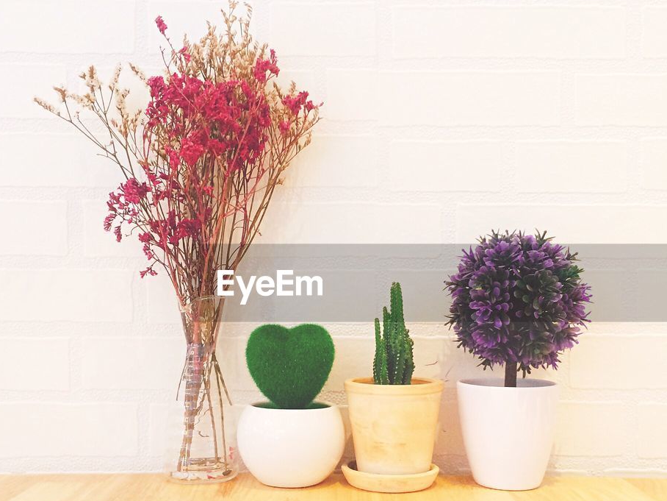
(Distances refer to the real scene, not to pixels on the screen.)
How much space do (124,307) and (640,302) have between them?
0.77 metres

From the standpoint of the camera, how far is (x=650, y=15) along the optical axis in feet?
3.66

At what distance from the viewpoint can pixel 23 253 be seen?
109cm

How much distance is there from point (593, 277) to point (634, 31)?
0.37 metres

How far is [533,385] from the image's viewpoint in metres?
1.03

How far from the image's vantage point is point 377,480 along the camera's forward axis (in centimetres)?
95

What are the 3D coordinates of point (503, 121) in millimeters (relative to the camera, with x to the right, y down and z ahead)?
(252, -191, 1106)

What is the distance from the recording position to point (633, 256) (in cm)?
110

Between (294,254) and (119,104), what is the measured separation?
1.06ft

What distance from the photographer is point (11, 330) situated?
1090 mm

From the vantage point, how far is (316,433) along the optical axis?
0.95 m

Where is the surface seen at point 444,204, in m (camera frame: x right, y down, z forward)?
(0.16, -0.07, 1.10)

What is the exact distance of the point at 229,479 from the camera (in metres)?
1.01

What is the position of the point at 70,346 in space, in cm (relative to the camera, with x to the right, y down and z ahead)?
(-39, 14, 109)

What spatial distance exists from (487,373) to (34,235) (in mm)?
702

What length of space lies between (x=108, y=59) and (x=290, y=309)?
0.46 m

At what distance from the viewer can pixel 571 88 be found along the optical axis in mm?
1109

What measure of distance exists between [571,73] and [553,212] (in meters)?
0.21
